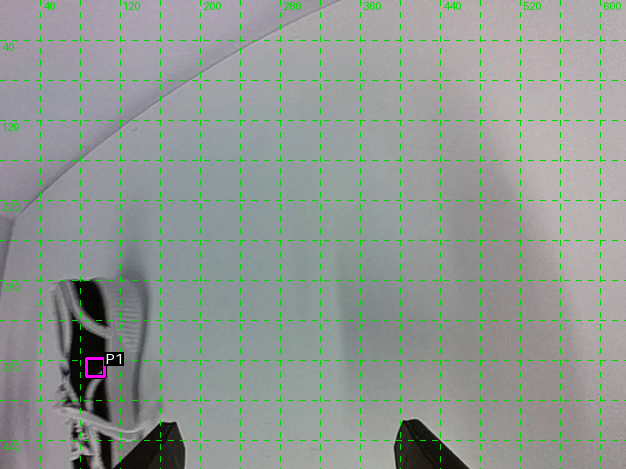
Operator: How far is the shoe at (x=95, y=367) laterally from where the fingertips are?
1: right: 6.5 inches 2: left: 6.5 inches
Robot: 2: left: 6.5 inches
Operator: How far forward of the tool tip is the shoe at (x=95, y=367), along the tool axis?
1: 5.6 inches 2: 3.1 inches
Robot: 1: 5.6 inches
